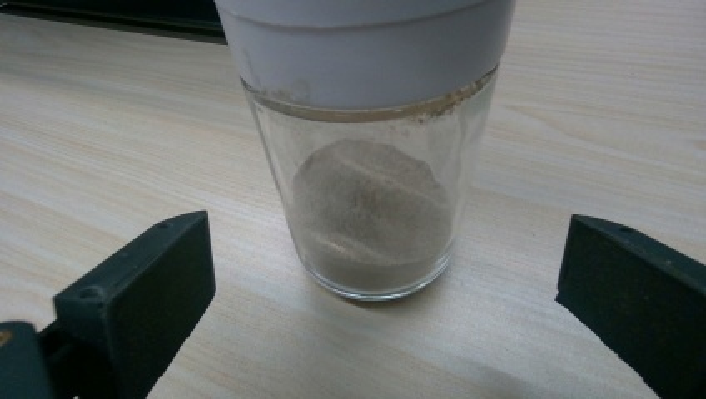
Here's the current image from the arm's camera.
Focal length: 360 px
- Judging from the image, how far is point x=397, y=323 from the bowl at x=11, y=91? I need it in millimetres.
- not in frame
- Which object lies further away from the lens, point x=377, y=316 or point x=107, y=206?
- point x=107, y=206
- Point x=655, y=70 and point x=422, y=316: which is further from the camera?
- point x=655, y=70
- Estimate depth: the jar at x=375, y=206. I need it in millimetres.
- 110 mm
